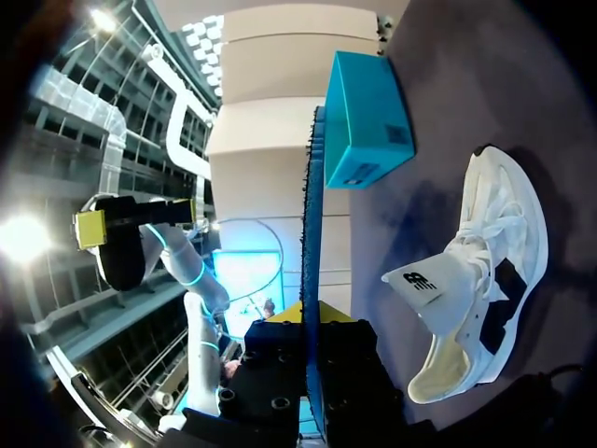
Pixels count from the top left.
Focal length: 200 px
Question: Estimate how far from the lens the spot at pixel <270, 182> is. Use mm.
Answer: about 1760 millimetres

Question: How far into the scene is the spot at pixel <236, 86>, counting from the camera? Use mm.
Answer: about 1563 millimetres

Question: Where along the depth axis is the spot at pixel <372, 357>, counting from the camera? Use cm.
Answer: about 6.6 centimetres

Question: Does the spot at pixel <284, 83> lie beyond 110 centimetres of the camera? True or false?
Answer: true

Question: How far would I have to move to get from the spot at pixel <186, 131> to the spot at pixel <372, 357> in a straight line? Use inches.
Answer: about 264.7 inches

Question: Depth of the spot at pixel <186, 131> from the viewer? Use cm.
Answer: about 459.5 centimetres

